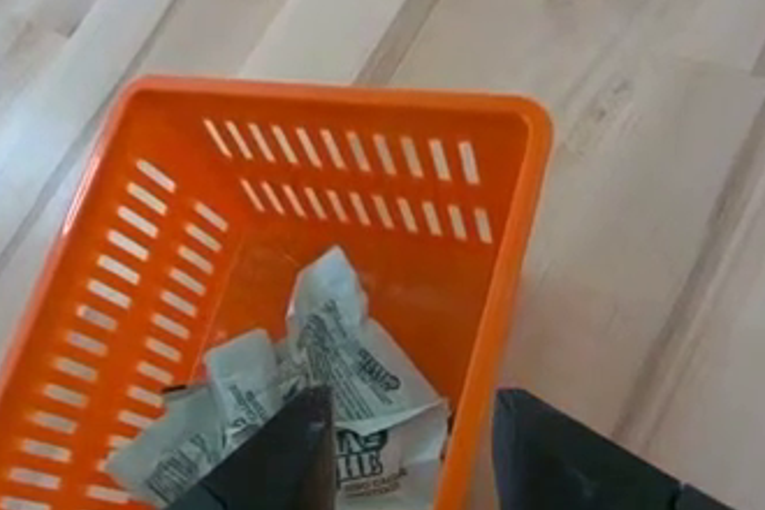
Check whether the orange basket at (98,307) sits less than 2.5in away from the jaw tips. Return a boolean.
False
